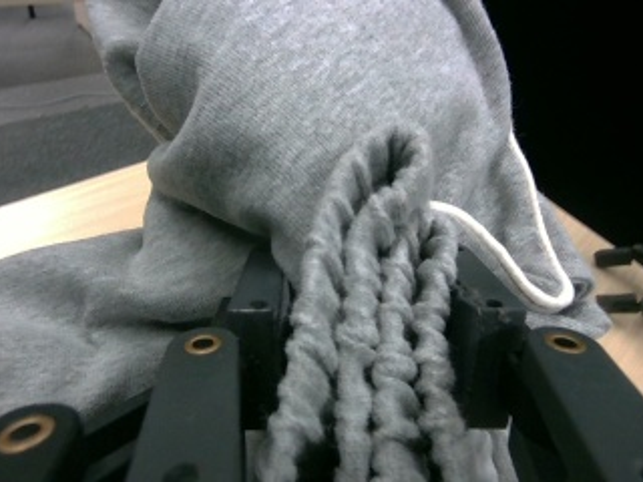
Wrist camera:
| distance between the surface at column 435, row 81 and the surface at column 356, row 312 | 5cm |
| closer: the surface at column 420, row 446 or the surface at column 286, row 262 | The surface at column 420, row 446 |
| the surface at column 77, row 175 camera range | 136cm |
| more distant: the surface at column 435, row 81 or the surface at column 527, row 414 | The surface at column 435, row 81 |
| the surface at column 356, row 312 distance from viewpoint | 8cm |
